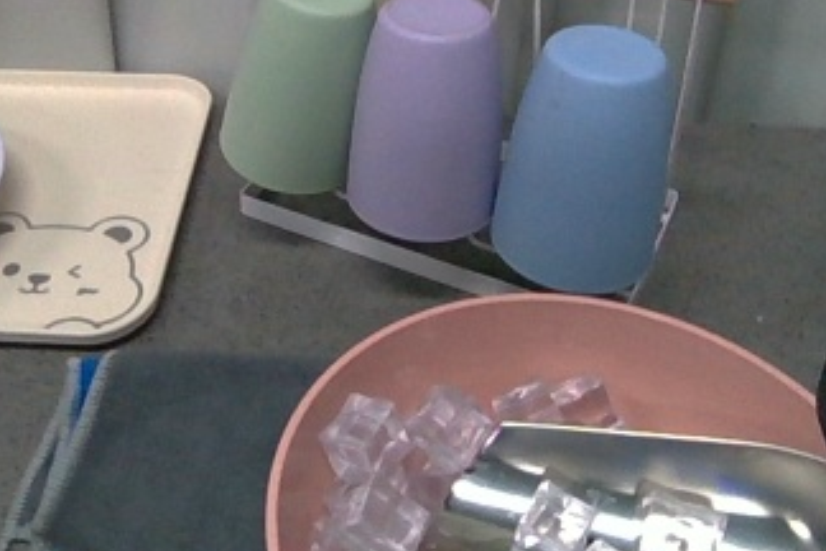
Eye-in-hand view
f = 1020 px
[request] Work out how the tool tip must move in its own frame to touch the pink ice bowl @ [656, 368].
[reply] Roughly 5.0 inches right, 7.9 inches down and 8.4 inches forward.
